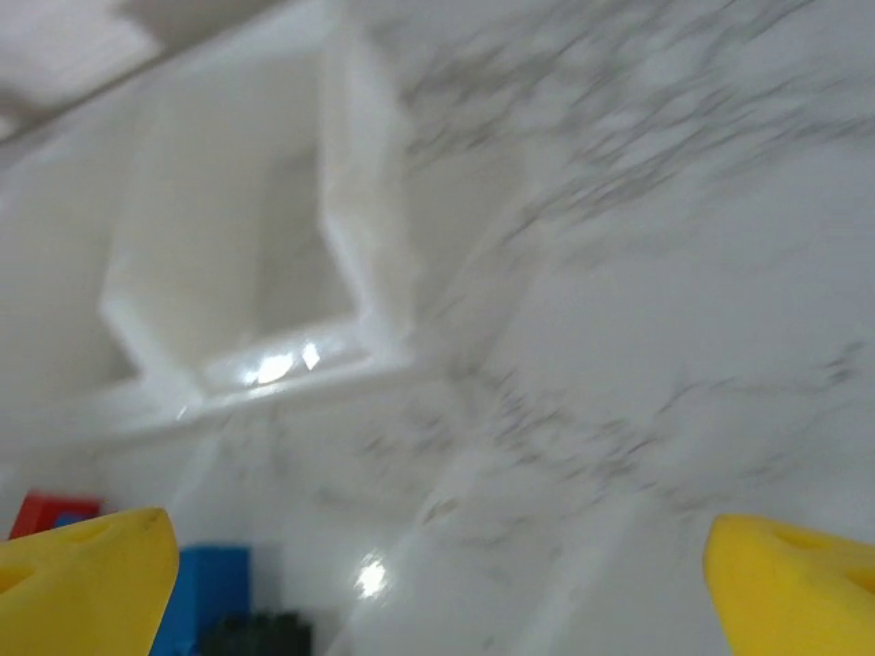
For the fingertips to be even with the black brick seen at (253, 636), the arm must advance 2.5 inches.
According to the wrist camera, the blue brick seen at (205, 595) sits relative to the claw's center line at 4.7 inches down.
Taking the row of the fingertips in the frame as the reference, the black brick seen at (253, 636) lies below it.
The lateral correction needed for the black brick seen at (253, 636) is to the left.
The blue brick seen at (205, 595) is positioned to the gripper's left.
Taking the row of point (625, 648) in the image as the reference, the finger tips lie above it.
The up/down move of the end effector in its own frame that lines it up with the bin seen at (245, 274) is 1.0 inches down.
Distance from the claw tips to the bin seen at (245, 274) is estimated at 9.9 inches.
